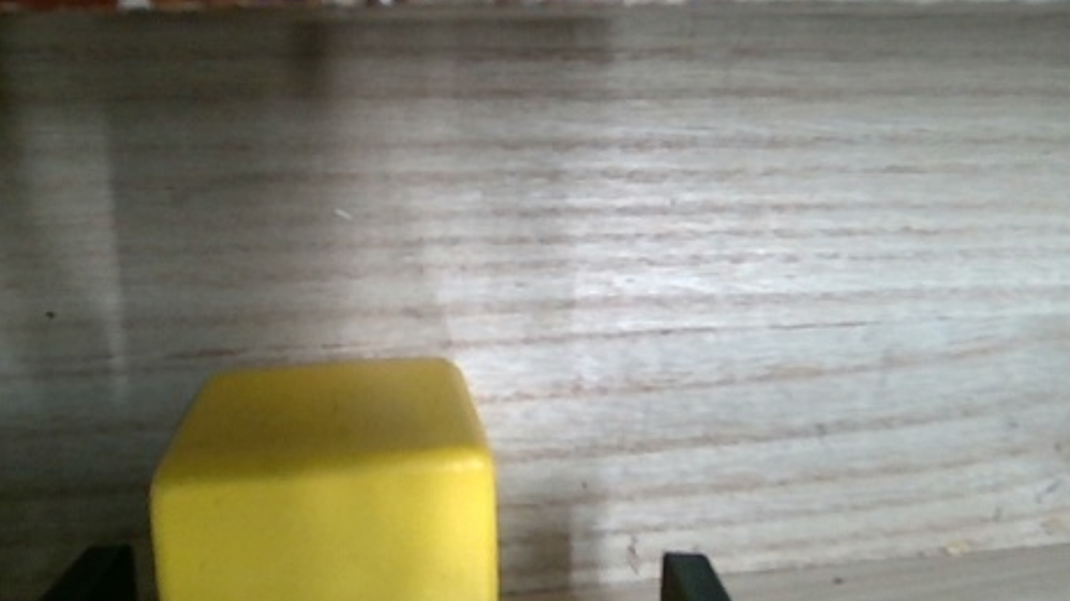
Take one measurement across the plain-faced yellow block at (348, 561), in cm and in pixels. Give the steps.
Physical span ≈ 4.9 cm
Edges: (159, 579), (495, 548)
Apparent span = √((495 - 159)² + (579 - 548)²) = 337 px
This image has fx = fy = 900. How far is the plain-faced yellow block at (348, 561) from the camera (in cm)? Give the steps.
Depth = focal length × physical span / apparent span = 900 × 4.9 / 337 = 13.1 cm
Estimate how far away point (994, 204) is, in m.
0.183
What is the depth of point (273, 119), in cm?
16.3
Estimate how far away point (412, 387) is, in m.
0.158
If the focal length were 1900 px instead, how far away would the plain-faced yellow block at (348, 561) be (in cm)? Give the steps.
Depth = focal length × physical span / apparent span = 1900 × 4.9 / 337 = 27.6 cm
